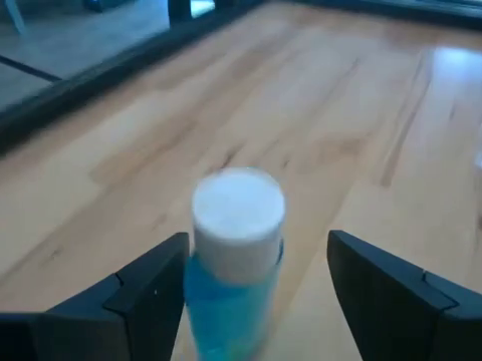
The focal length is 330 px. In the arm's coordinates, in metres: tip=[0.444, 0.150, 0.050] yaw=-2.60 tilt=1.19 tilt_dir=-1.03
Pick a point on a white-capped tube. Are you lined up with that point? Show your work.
White-capped tube: at (236, 255)
Where the gripper would land if lowered straight down: (257, 318)
Error right in the picture ≈ -0.008 m
Error up in the picture ≈ -0.025 m, ignoring height (the point only appears above the landing spot because of the viewpoint)
Picture right, in the arm's axes = (cos(yaw), sin(yaw)) = (cos(-2.60), sin(-2.60)) = (-0.857, -0.516)
Picture up, in the arm's axes = (-sin(yaw), cos(yaw)) = (0.516, -0.857)
Move = error right * picture right + error up * picture up = -0.008 * (-0.857, -0.516) + (-0.025) * (0.516, -0.857) = (-0.006, 0.026) m
Goal = tip + move = (0.444, 0.150) + (-0.006, 0.026) = (0.438, 0.176) m
Length of the move = sqrt((-0.006)^2 + 0.026^2) = 0.027 m
Lined up (within 0.02 m)? 0.027 >= 0.02, so no
